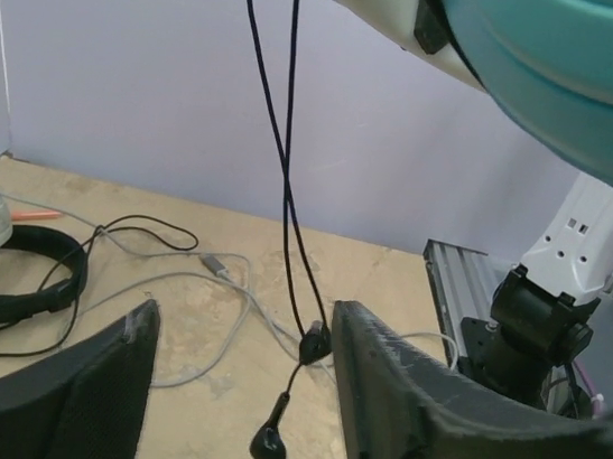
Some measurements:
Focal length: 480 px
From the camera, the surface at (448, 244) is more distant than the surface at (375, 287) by 5.4 inches.
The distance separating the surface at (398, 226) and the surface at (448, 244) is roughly 3.6 inches.
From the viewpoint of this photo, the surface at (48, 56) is 28.5 inches away.
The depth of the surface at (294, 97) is 28.2 inches.
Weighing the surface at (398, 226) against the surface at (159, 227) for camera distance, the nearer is the surface at (159, 227).
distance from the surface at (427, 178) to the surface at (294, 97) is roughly 9.4 inches
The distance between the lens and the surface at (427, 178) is 29.8 inches.
